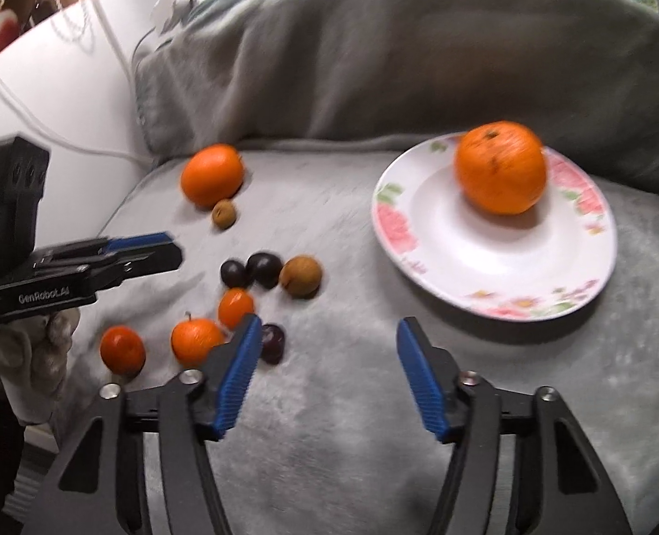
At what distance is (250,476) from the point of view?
4.95 inches

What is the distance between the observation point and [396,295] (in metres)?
0.178

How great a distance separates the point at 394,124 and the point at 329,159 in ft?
0.260

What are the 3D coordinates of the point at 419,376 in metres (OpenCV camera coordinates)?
(0.029, 0.036, 0.087)

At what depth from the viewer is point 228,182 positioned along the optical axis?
28.0 centimetres

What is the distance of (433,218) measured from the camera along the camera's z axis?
19.9cm

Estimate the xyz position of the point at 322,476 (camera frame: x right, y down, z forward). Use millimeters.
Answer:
(-3, 109, 120)

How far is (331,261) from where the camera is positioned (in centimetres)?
20.9

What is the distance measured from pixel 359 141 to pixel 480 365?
25.3 centimetres

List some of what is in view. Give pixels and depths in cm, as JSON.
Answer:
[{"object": "floral plate", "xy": [503, 276], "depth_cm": 15.7}]

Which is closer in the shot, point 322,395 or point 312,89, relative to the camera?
point 322,395

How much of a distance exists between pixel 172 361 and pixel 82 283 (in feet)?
0.343

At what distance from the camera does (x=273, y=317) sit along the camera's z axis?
192 mm

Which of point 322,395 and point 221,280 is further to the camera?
point 221,280

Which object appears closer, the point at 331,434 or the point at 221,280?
the point at 331,434

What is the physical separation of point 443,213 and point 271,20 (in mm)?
243

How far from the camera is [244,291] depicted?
195mm

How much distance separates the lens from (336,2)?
170mm
